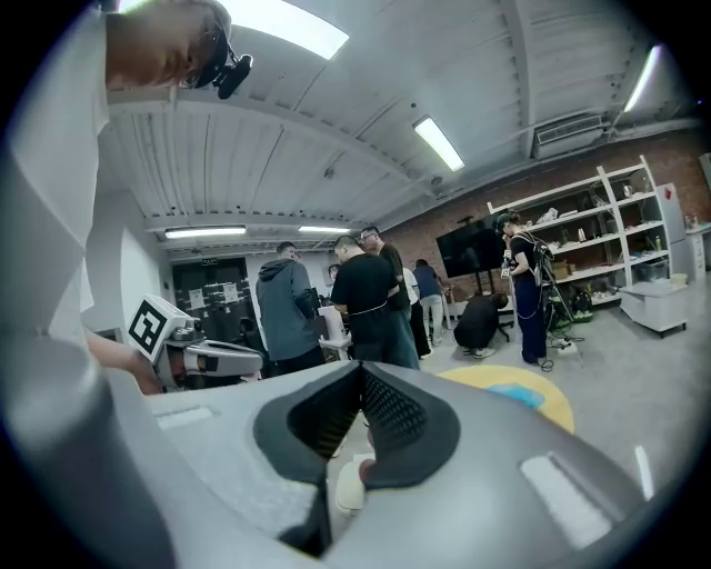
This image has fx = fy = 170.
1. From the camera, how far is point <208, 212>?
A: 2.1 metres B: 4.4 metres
A
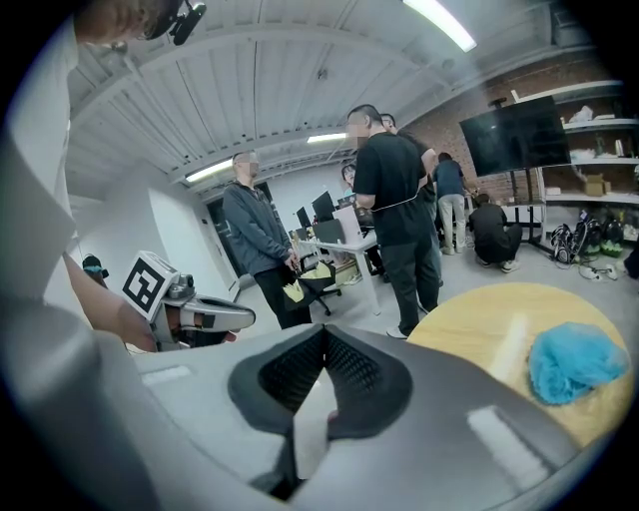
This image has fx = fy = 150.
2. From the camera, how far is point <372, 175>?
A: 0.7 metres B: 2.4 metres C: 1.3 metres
A
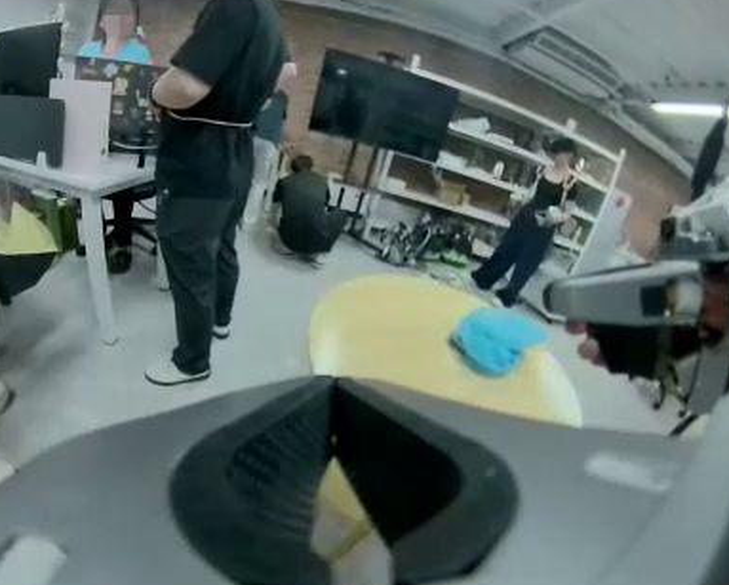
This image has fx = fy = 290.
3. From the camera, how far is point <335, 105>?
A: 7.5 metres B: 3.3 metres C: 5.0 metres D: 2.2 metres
D
